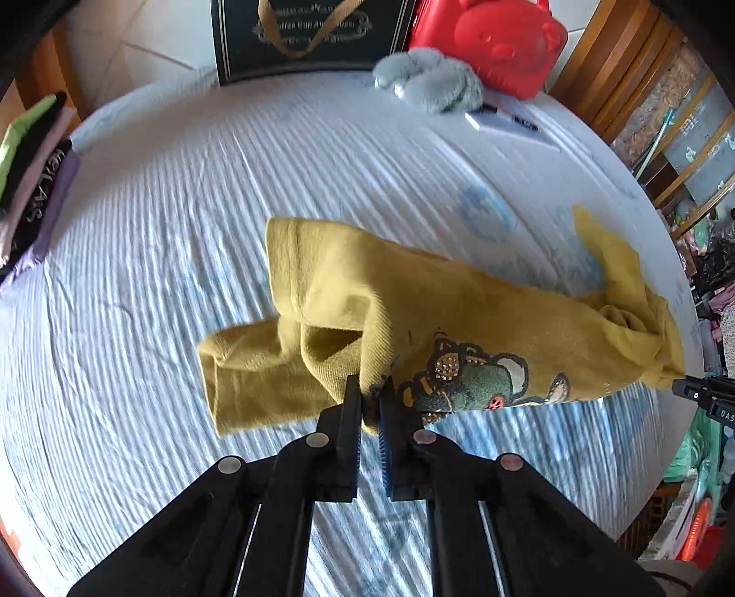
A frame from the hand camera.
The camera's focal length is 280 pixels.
> closer one? point (425, 211) / point (272, 244)
point (272, 244)
> Give the 3D distance separating point (208, 295) and point (499, 402). A rough figure will do.
around 193 millimeters
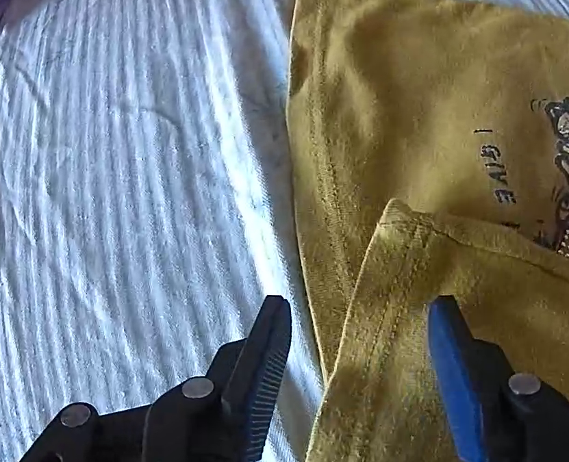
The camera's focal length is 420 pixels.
> closer one? point (270, 88) / point (454, 372)
point (454, 372)
> Give the 3D distance separating point (270, 88) and point (142, 161). A rough figure will do.
around 68 millimeters
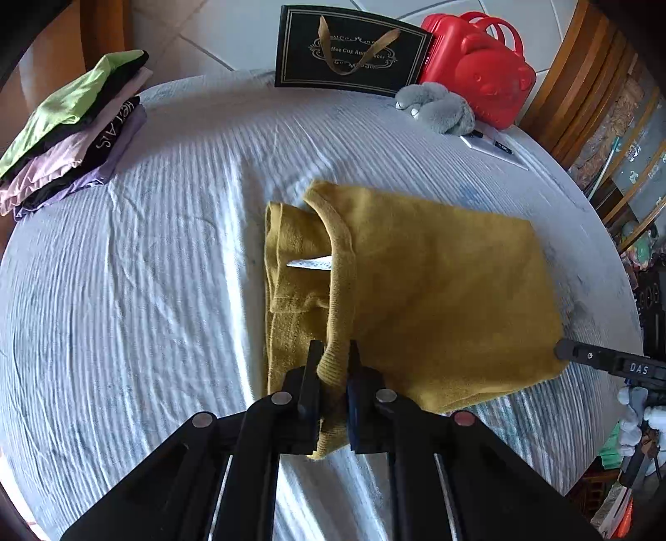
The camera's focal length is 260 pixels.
> closer one? point (396, 164) / point (371, 429)
point (371, 429)
> Give the 3D distance separating point (385, 434) and point (170, 427). A rough figure will do.
around 145 millimeters
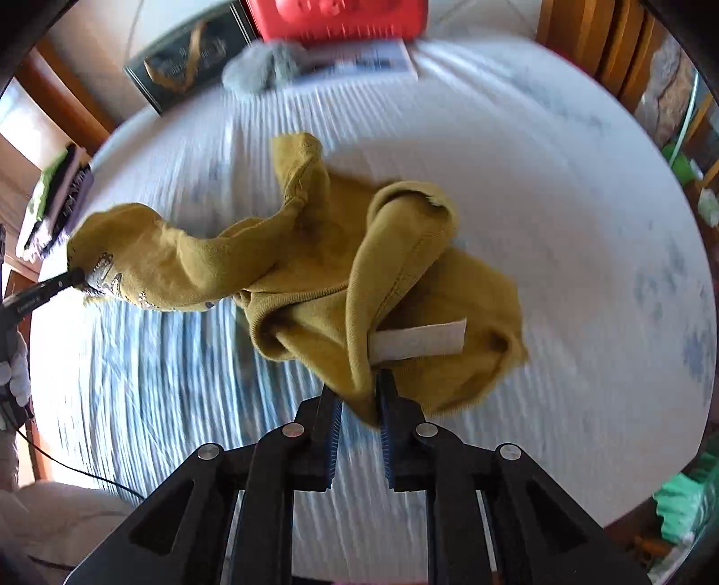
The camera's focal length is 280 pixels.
> closer one? point (530, 231) / point (347, 481)
point (347, 481)
> Give the 3D distance separating point (128, 372) and point (227, 456). A rough figure will do.
around 264 millimeters
